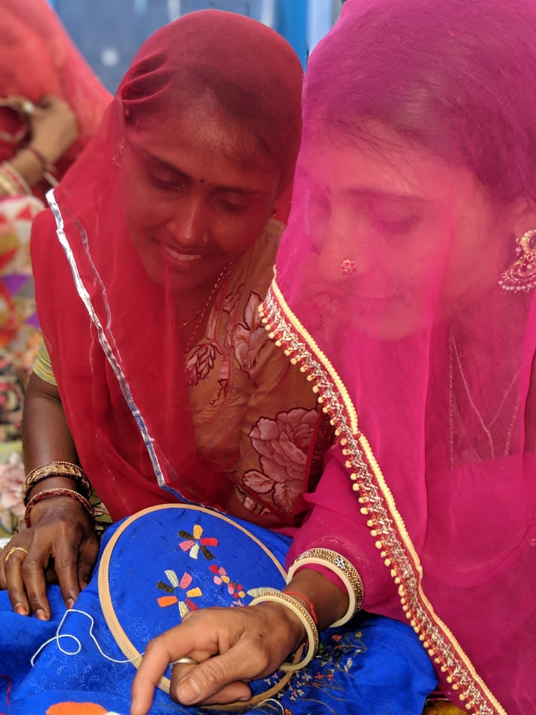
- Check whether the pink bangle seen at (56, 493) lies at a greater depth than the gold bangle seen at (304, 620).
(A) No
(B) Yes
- (B) Yes
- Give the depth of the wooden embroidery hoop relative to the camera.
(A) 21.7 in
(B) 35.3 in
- (B) 35.3 in
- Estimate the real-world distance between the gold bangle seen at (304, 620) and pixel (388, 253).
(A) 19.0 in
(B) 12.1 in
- (B) 12.1 in
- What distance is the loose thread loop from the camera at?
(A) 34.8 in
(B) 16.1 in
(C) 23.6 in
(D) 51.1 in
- (A) 34.8 in
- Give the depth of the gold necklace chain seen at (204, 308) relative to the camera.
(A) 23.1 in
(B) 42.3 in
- (B) 42.3 in
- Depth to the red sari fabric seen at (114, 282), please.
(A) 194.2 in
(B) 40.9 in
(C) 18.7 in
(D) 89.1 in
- (B) 40.9 in
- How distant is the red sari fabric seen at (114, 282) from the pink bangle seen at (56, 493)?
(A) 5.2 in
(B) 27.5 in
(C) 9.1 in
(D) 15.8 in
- (C) 9.1 in
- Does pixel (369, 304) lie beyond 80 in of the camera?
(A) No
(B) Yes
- (A) No
